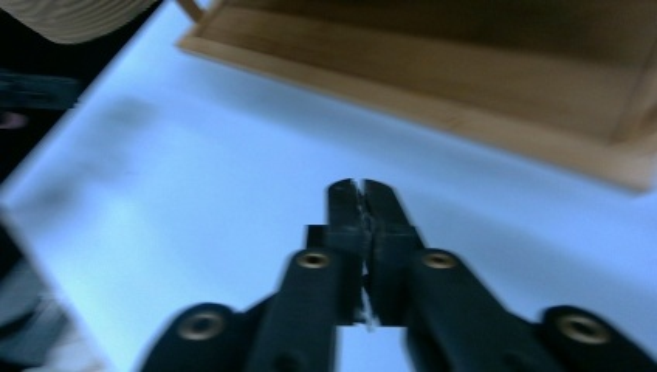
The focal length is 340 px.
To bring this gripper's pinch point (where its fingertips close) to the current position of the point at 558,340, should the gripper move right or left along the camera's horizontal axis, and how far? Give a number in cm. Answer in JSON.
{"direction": "right", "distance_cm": 2.9}

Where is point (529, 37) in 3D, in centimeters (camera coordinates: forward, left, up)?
(24.5, -14.8, 10.8)

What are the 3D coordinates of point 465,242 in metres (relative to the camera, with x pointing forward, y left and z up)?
(0.205, -0.084, -0.035)

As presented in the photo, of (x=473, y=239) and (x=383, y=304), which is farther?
(x=473, y=239)

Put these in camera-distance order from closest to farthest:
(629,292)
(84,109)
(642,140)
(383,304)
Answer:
(383,304) → (629,292) → (642,140) → (84,109)

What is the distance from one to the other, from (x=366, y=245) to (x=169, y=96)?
35.5cm

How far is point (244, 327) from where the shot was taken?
60 millimetres

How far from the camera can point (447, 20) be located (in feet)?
0.910

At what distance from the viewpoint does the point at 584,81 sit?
218 mm

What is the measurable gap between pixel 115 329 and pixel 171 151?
6.35 inches

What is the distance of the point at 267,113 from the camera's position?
306 millimetres

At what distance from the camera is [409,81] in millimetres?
263

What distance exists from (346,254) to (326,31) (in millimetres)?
290

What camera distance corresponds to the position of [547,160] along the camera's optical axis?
0.666 feet

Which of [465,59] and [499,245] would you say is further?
[465,59]

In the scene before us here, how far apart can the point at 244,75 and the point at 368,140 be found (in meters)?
0.160

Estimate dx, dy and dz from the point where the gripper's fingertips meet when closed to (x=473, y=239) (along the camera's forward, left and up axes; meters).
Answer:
(0.092, -0.080, -0.026)

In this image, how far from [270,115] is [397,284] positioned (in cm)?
25.0

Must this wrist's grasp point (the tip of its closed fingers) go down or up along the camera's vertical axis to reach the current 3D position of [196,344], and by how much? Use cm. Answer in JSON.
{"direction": "down", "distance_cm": 1.9}

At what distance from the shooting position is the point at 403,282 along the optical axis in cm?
7.8

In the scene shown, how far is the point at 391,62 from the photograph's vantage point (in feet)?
0.911

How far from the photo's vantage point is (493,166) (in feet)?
0.717

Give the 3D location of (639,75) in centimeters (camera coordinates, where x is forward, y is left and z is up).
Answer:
(20.7, -19.3, 6.8)

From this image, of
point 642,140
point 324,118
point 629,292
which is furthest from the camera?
point 324,118

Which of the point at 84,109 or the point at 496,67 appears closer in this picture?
the point at 496,67

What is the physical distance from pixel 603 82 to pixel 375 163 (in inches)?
6.02

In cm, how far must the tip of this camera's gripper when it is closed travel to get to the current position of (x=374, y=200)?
1.8
